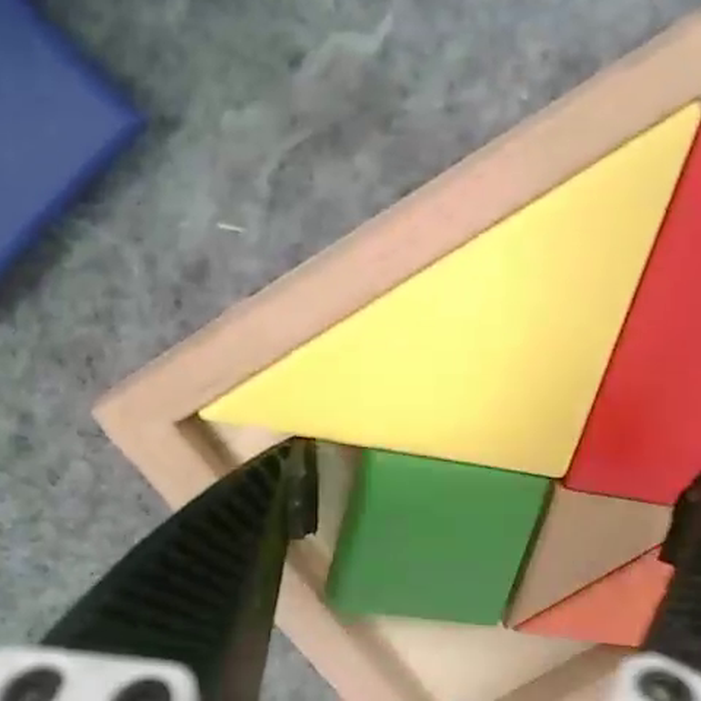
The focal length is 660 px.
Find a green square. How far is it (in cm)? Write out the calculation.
Pixel: (438, 533)
Endpoints: (342, 528), (524, 558)
Size in pixels = √((524 - 342)² + (558 - 528)²) = 184 px
Actual size ≈ 3.8 cm
Distance = focal length · actual size / size in pixels = 660 · 3.8 / 184 = 13.6 cm
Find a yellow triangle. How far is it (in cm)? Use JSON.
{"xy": [476, 364], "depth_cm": 12.1}
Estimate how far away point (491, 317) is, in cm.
11.8
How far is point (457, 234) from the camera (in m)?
0.113
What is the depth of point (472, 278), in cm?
11.5
